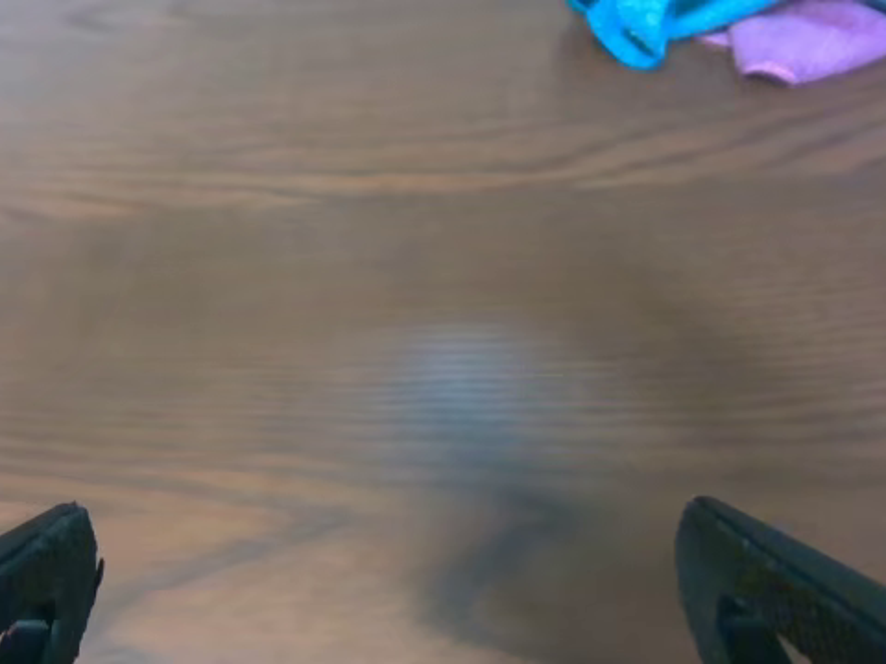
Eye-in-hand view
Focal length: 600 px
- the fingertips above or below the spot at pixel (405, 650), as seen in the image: Above
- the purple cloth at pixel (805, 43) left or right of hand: Right
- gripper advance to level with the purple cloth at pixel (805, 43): 0.292 meters
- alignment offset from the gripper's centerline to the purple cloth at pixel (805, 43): 0.235 meters right; 0.079 meters up
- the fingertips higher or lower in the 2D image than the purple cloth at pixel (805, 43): Lower
